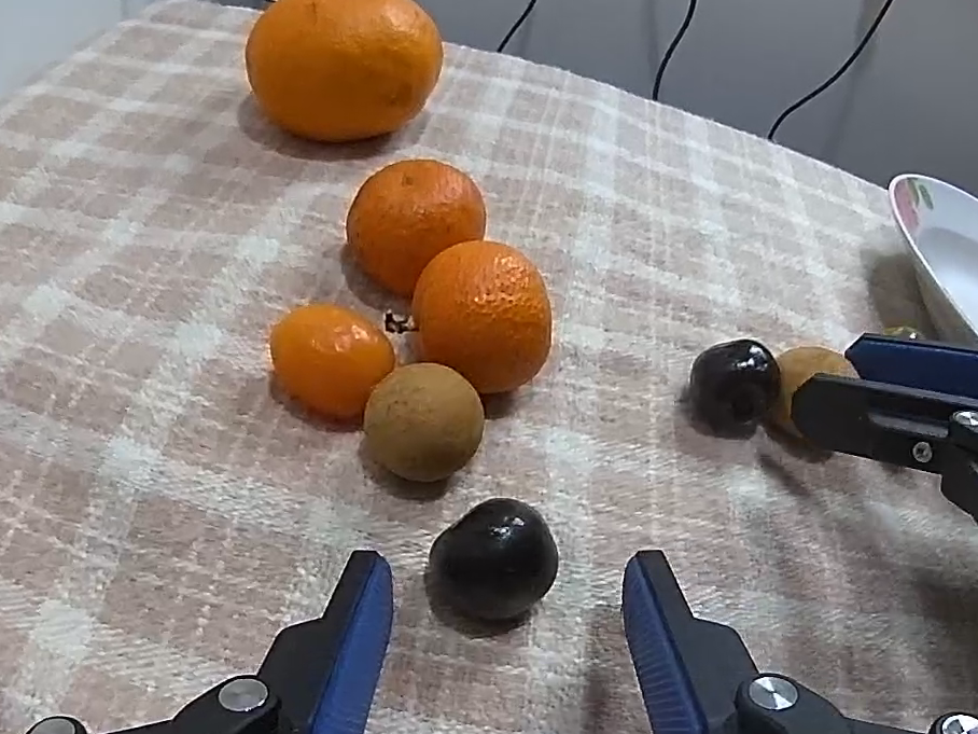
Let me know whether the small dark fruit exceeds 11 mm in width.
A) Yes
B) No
A)
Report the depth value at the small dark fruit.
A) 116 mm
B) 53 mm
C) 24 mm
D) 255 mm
A)
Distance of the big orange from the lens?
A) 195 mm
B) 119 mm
A)
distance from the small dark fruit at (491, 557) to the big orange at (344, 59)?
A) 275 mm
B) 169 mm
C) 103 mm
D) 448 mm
B)
